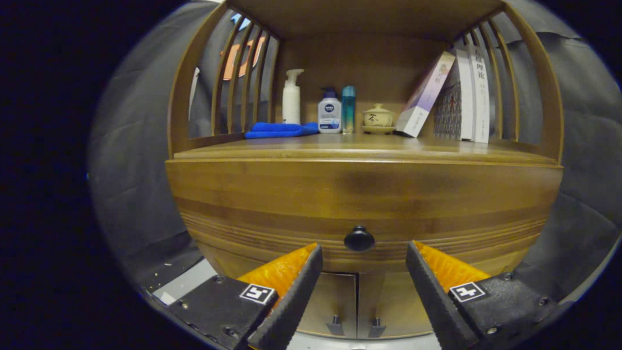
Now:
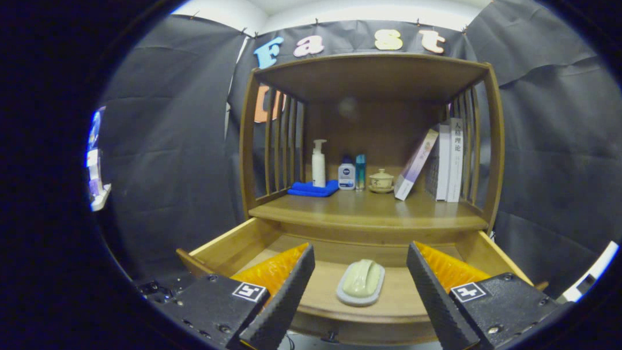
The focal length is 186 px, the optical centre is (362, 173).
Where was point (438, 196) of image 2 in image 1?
[462, 134]
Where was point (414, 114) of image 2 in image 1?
[415, 48]
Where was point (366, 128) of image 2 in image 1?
[356, 60]
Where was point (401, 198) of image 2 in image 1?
[411, 134]
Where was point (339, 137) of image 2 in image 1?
[321, 71]
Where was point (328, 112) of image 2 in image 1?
[309, 46]
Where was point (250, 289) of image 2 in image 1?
on the gripper
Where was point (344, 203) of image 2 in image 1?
[327, 140]
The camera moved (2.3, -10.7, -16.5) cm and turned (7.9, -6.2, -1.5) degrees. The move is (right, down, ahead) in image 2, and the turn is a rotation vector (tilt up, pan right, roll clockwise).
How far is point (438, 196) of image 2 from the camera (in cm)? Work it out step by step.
In image 1: (462, 134)
Lens distortion: too large to triangulate
Depth ≈ 45.9 cm
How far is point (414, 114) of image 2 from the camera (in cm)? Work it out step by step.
In image 1: (415, 48)
Lens distortion: too large to triangulate
Depth ≈ 57.4 cm
